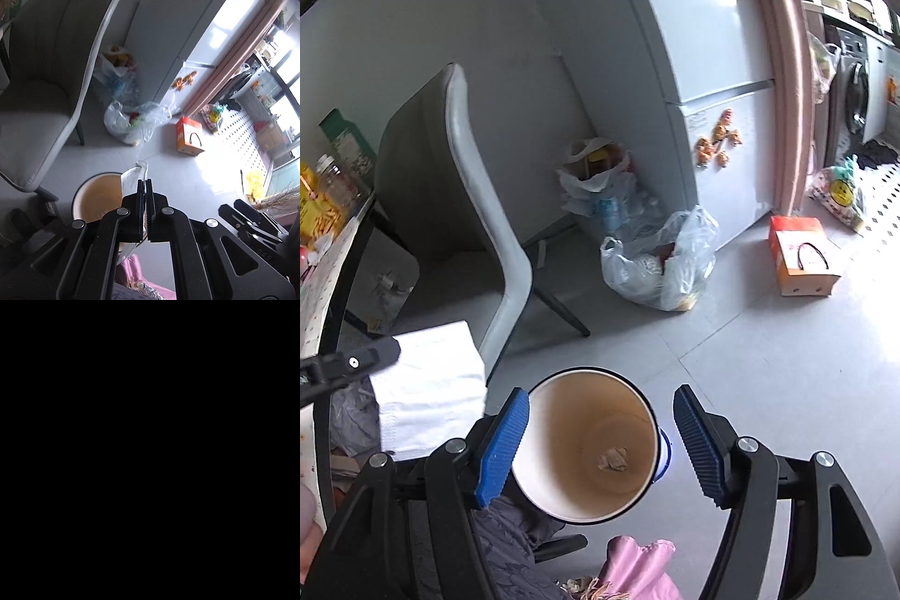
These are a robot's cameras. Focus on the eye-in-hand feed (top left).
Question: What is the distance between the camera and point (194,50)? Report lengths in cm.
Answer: 54.0 cm

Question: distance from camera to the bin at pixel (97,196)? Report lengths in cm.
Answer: 55.1 cm

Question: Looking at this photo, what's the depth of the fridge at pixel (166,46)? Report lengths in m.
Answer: 0.615 m

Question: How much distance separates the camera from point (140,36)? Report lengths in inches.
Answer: 27.3 in

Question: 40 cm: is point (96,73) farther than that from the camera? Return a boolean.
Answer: true

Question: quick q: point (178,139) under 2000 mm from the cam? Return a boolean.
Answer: true

